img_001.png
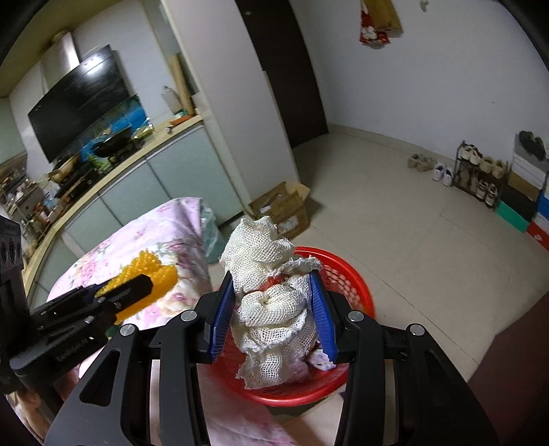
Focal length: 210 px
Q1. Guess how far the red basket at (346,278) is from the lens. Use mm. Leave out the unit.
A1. 245

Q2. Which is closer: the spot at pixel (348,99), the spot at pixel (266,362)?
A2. spot at pixel (266,362)

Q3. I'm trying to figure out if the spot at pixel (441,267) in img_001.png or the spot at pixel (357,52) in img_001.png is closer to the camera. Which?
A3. spot at pixel (441,267) in img_001.png

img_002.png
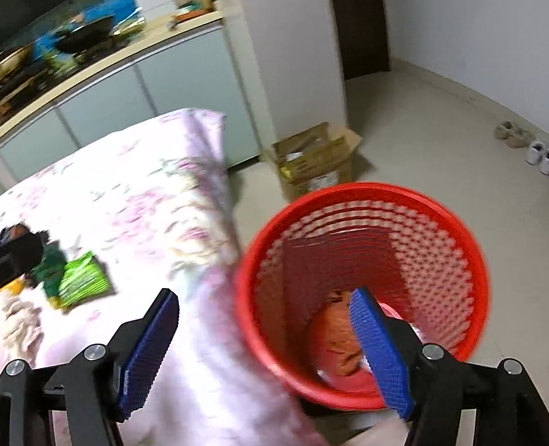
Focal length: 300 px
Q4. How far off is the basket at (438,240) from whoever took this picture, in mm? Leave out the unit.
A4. 255

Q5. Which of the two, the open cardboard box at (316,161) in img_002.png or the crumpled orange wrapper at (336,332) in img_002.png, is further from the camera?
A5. open cardboard box

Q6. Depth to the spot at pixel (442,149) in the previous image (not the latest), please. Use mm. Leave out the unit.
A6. 1176

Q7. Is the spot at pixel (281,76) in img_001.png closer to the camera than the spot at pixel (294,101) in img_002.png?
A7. no

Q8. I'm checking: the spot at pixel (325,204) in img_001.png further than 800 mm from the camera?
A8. yes

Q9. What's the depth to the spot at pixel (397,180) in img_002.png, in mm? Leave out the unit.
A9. 1213

